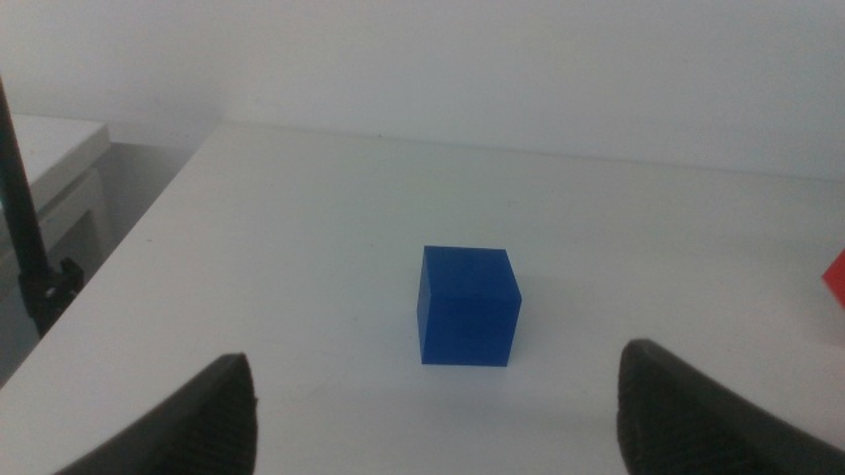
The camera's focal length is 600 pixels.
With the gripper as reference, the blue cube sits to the right.
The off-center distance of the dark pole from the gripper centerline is 290 mm to the left.
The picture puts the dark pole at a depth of 435 mm.
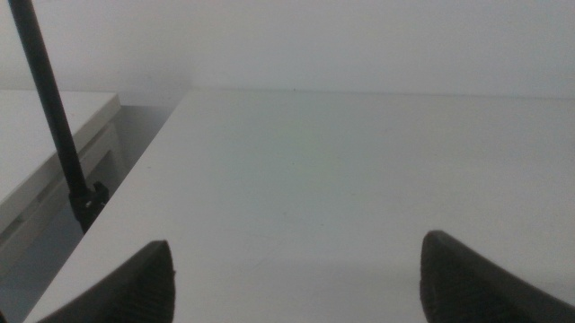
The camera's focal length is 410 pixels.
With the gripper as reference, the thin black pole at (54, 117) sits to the left.
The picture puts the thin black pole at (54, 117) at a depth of 425 mm.
